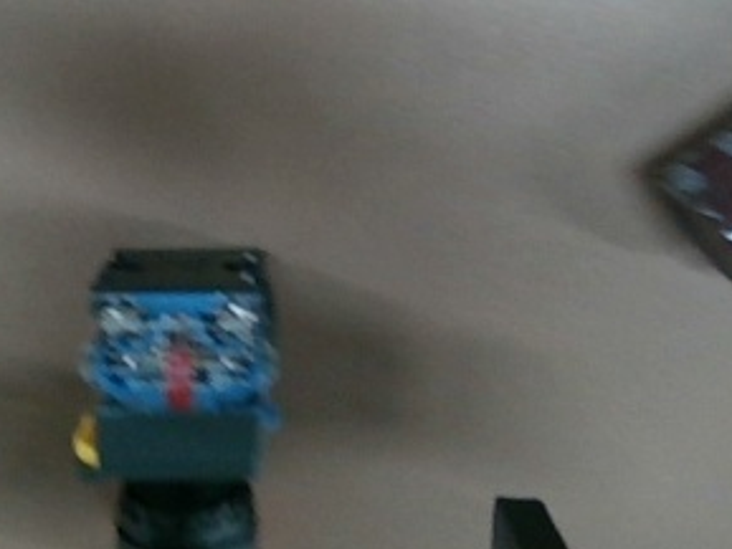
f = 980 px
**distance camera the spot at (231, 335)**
18.5 centimeters

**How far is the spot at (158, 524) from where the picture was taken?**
19.5 centimeters

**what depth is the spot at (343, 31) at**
19.3 centimeters

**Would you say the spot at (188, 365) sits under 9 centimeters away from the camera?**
nope

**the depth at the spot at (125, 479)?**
19.0 centimeters

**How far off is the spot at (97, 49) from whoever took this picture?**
19.0 centimeters

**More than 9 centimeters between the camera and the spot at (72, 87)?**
yep

